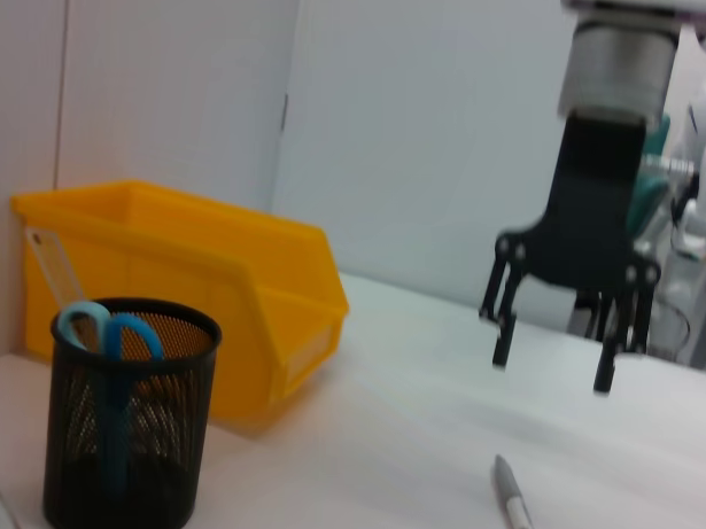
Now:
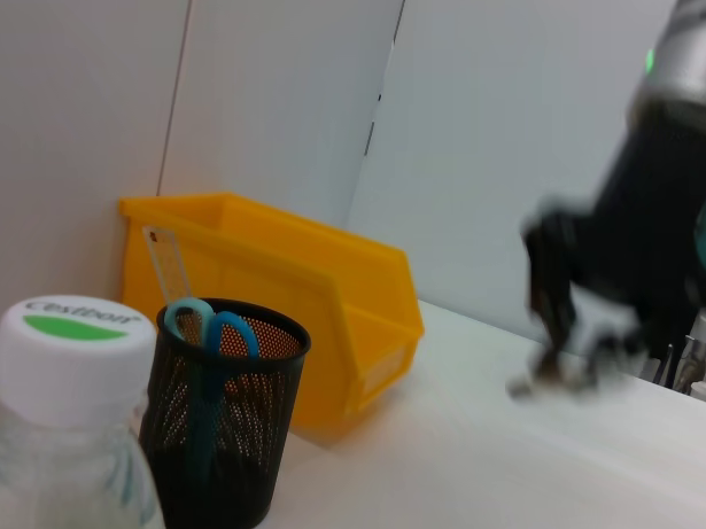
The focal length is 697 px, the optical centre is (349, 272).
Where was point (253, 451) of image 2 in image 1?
[170, 451]
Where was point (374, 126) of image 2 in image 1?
[287, 101]
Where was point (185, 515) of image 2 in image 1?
[103, 526]
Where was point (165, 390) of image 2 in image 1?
[68, 399]
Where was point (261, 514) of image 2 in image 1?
[185, 516]
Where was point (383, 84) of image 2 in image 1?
[293, 57]
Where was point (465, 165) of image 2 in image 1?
[381, 137]
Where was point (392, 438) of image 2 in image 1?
[321, 420]
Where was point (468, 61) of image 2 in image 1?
[376, 30]
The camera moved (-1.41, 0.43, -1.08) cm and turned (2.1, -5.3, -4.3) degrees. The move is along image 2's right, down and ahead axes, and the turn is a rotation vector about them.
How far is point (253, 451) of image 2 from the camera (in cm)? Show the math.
Match in image 1: (170, 451)
Lens distortion: small
Corrected for the turn = (170, 451) rotated by (-2.1, 5.3, 4.3) degrees = (222, 463)
Shift in x = 222 − 253 = -31 px
Pixels from centre = 222 − 349 = -127 px
Depth = (focal length × move right − pixels from centre × move ahead) / shift = (697 × (-1.41) − (-127) × (-1.08)) / (-31) = (-982.77 − 137.16) / (-31) = -1119.93 / (-31) = 36.1 cm
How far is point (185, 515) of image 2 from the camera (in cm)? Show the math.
Match in image 1: (103, 526)
Lens distortion: small
Corrected for the turn = (103, 526) rotated by (-2.1, 5.3, 4.3) degrees = (152, 531)
Shift in x = 152 − 185 = -33 px
Pixels from centre = 152 − 349 = -197 px
Depth = (focal length × move right − pixels from centre × move ahead) / shift = (697 × (-1.41) − (-197) × (-1.08)) / (-33) = (-982.77 − 212.76) / (-33) = -1195.53 / (-33) = 36.2 cm
